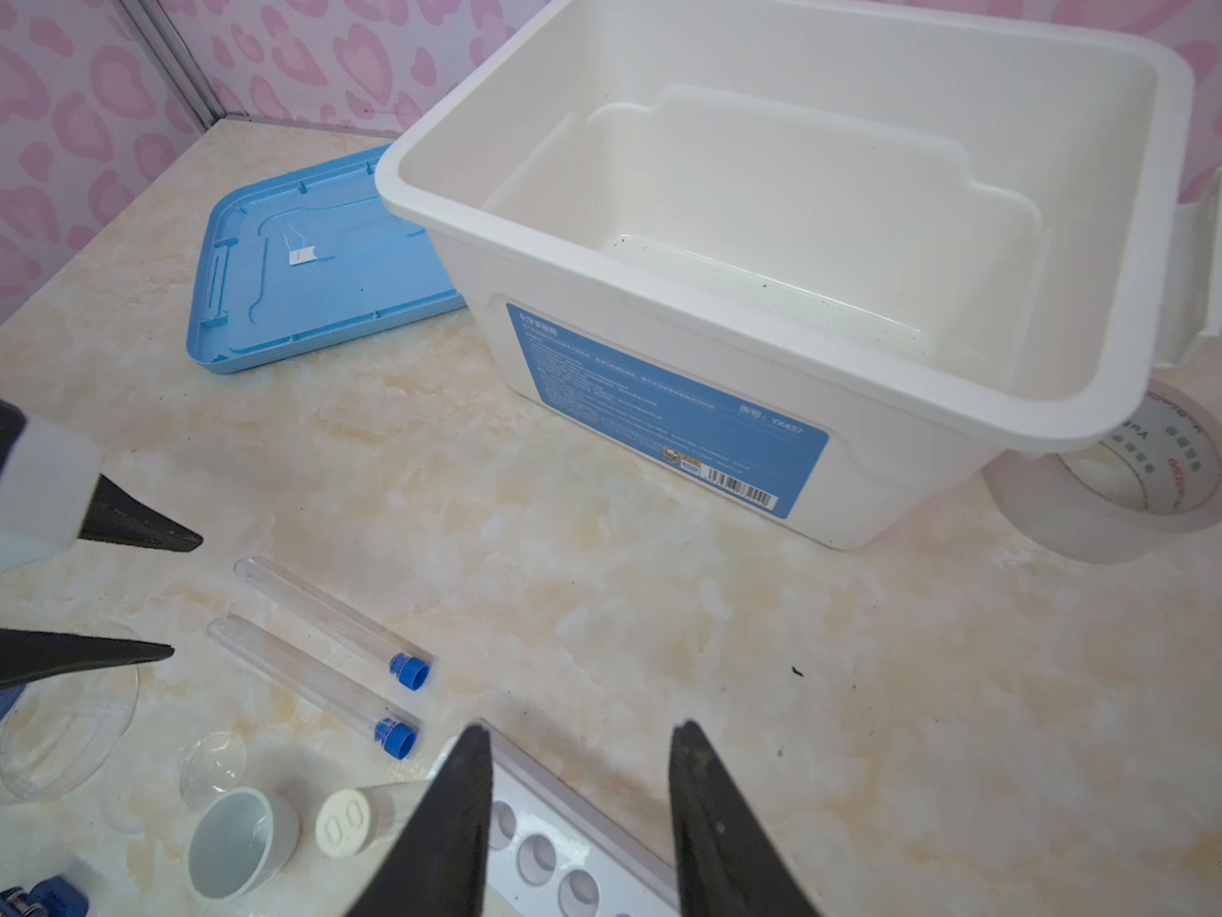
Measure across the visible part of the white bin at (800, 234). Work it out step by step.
True size: about 28.7 cm
Edges: (415, 222), (1160, 312)
Apparent size = sqrt((1160 - 415)^2 + (312 - 222)^2) = 750 px
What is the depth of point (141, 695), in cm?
32.8
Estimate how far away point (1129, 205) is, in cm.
19.8
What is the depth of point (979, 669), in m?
0.28
